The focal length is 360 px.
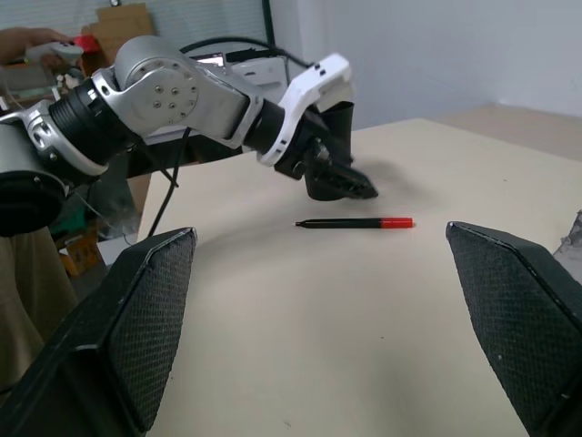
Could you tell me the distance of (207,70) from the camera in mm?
294

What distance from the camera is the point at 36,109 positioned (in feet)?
0.904

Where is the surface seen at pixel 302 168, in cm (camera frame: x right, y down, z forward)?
(1.6, -5.0, 36.3)

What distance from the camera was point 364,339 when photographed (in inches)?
9.79

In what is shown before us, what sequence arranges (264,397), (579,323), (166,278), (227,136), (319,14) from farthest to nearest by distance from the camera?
1. (319,14)
2. (227,136)
3. (264,397)
4. (166,278)
5. (579,323)

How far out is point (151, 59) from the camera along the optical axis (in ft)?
0.847

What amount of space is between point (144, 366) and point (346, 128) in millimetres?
410

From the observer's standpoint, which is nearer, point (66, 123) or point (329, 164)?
point (66, 123)

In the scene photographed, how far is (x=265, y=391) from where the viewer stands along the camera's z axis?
0.743 ft

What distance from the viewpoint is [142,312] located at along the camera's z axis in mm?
66

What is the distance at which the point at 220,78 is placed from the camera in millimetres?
300

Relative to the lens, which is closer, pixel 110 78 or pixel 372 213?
pixel 110 78

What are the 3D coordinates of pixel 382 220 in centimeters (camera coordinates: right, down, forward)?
(10.0, 0.3, 37.4)

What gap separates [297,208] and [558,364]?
1.290 feet

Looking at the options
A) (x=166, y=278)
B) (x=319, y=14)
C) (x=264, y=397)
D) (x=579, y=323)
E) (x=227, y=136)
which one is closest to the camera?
(x=579, y=323)

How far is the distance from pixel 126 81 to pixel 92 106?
0.120 ft

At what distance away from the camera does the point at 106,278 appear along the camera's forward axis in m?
0.068

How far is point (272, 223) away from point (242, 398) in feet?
0.750

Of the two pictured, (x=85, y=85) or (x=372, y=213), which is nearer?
(x=85, y=85)

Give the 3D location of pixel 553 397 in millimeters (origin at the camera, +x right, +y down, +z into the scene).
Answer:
(47, 31, 61)

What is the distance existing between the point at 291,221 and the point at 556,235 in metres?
0.259

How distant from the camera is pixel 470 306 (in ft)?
0.292
